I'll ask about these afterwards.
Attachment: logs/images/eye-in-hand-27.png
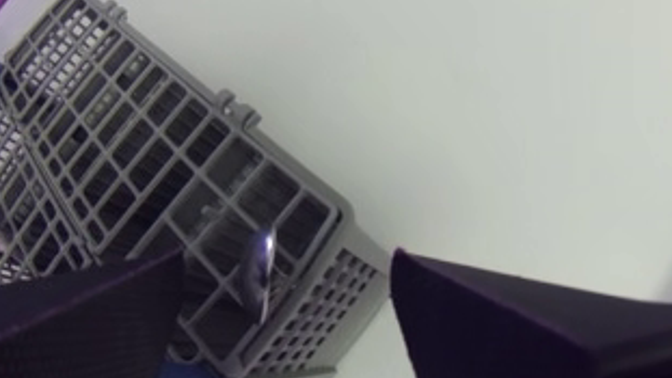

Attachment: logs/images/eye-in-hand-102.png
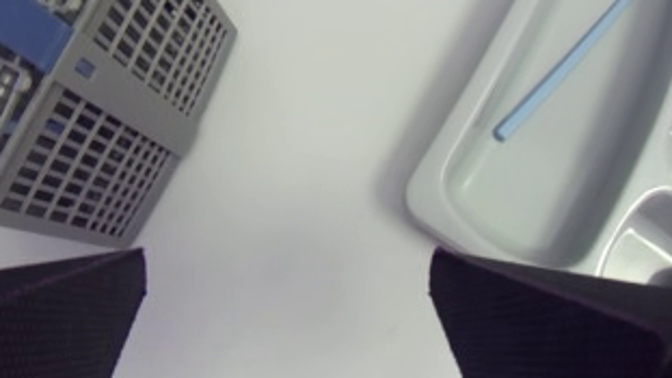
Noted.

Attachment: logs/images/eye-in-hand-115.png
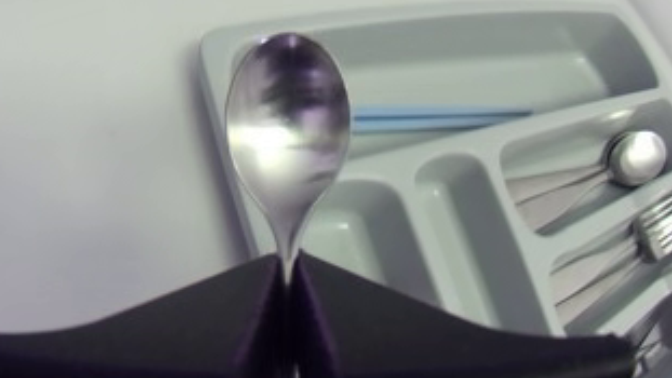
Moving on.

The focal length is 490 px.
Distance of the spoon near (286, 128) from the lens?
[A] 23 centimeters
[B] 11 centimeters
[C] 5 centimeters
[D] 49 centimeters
B
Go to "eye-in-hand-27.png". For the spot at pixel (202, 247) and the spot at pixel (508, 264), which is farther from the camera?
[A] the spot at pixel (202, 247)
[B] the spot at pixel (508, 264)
B
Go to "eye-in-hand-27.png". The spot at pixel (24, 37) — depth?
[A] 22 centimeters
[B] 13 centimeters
A
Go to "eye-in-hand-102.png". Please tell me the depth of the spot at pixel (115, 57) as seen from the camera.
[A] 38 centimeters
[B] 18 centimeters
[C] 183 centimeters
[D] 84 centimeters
B
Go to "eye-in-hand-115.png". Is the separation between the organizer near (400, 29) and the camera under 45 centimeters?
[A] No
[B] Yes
B
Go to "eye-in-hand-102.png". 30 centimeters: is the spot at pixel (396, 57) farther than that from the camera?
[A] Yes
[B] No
B
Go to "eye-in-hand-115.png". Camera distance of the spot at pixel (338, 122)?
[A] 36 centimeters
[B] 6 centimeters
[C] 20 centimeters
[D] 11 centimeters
D
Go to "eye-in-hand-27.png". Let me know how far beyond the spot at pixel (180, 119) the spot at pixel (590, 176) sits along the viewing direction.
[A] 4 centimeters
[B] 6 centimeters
B
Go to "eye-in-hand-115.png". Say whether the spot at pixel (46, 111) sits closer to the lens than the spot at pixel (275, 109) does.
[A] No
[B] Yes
A
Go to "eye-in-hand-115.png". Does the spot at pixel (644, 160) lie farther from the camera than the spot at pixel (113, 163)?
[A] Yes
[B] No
A
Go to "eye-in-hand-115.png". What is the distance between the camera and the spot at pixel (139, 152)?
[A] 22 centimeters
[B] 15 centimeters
A
